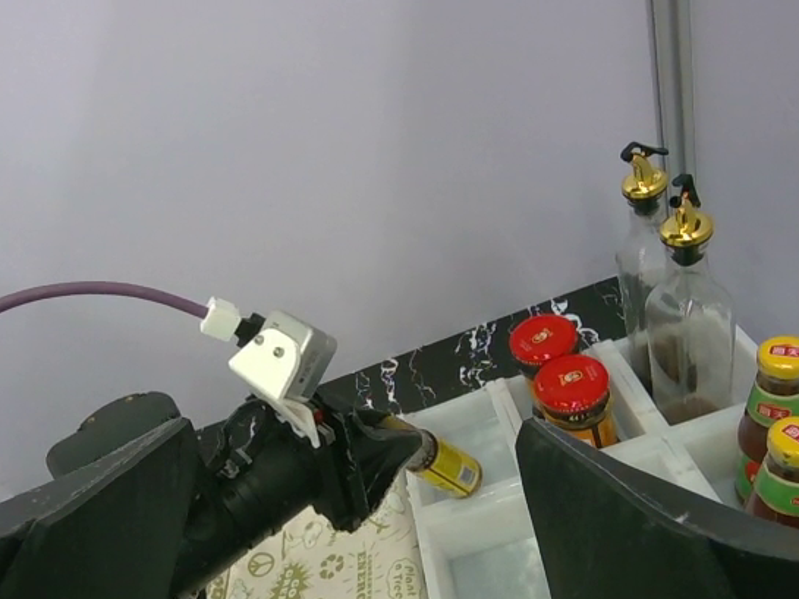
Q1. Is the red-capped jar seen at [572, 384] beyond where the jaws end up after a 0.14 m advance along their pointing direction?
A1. Yes

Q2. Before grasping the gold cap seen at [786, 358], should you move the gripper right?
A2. Yes

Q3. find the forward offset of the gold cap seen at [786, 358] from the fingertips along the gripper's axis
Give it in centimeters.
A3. 17.1 cm

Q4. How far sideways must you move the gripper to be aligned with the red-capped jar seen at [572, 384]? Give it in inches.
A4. 7.8 in to the right

